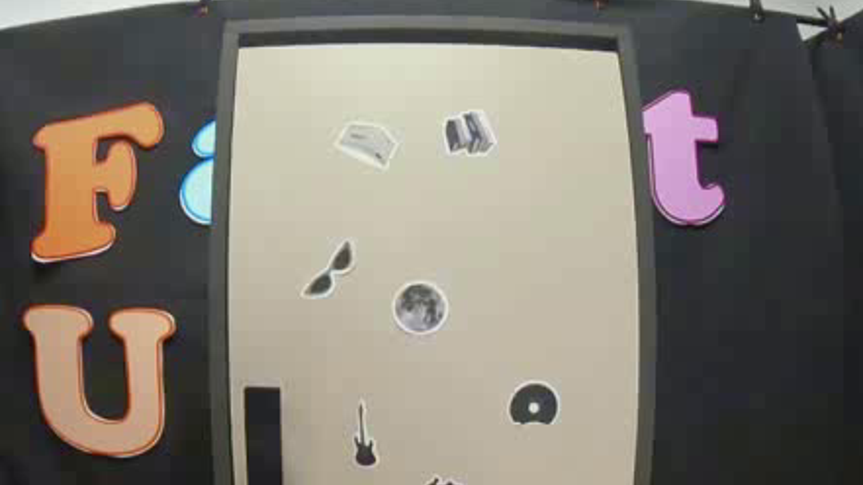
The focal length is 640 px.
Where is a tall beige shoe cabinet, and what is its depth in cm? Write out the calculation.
Pixel: (431, 390)
Opposite edges: (227, 388), (650, 376)
Apparent span = sqrt((650 - 227)^2 + (388 - 376)^2) = 423 px
Actual span: about 35.4 cm
Depth = focal length * actual span / apparent span = 640 * 35.4 / 423 = 53.6 cm
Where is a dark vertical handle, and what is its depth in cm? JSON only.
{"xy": [267, 458], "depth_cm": 48.2}
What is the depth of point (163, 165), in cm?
106.2
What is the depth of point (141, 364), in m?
1.006
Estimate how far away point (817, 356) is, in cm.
104.6
